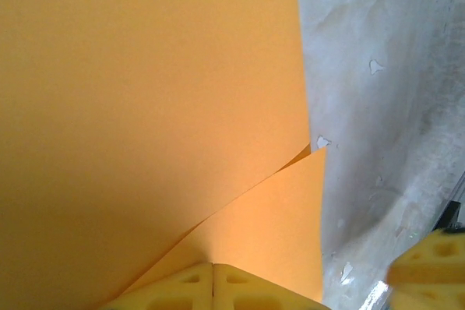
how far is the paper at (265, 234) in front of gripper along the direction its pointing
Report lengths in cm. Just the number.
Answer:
2.1
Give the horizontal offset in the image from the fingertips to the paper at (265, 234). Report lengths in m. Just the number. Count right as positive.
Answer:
0.019
